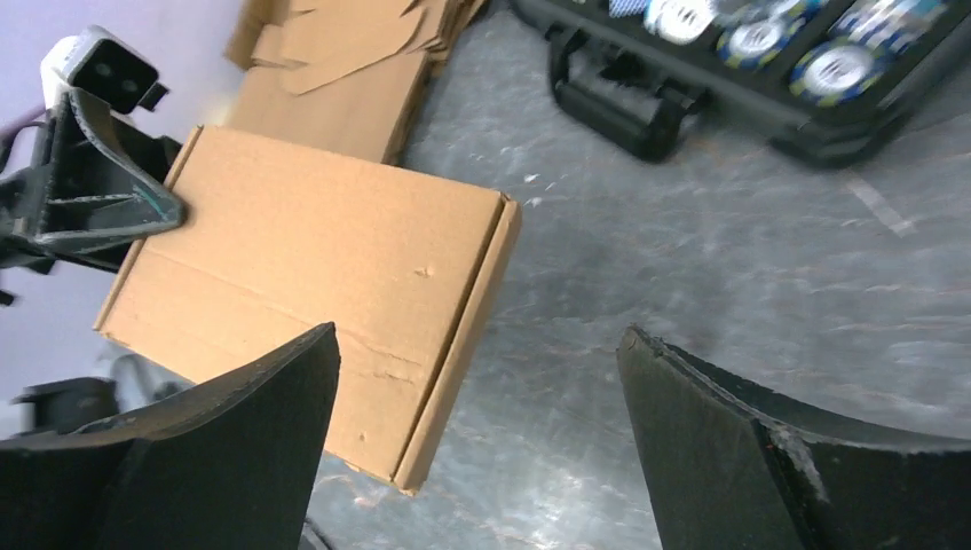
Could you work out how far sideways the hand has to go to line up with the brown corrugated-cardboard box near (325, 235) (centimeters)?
Left 7.4 cm
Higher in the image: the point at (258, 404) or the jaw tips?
The jaw tips
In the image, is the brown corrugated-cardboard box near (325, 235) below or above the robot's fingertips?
Above
